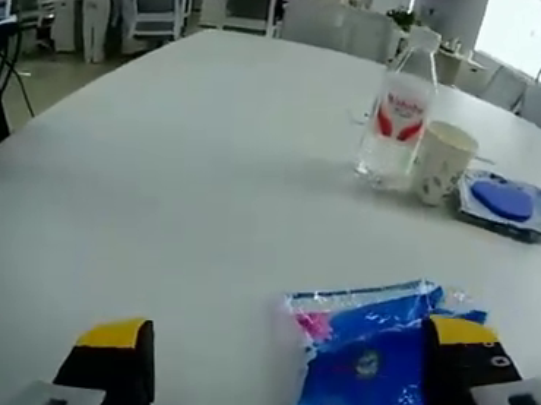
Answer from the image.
d_depth(point x=511, y=250, point x=221, y=287) (cm): 6.8
deeper object, point x=91, y=167 vs point x=515, y=8: point x=515, y=8
point x=221, y=120 observed depth (cm): 39.2
camera proximity point x=522, y=104 vs point x=290, y=263: point x=290, y=263
d(point x=221, y=120, point x=290, y=263) (cm): 23.7
